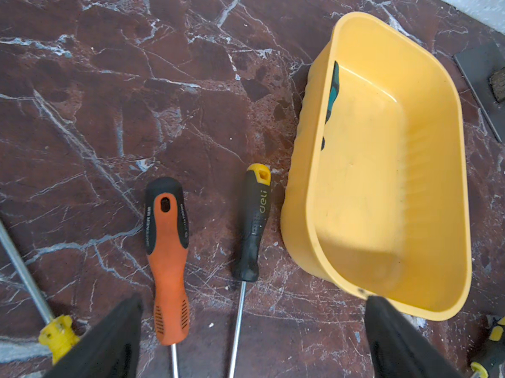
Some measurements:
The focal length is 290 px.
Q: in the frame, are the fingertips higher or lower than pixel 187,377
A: Higher.
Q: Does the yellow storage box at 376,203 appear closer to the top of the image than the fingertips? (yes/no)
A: Yes.
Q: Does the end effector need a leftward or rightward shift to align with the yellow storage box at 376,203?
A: Right.
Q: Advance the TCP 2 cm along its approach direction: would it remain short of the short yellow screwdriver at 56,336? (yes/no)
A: Yes.
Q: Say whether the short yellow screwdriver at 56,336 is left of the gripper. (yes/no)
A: Yes.
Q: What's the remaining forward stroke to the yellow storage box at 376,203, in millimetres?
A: 181 mm.
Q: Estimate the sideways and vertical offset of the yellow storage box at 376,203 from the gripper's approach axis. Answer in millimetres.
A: 131 mm right; 95 mm down.
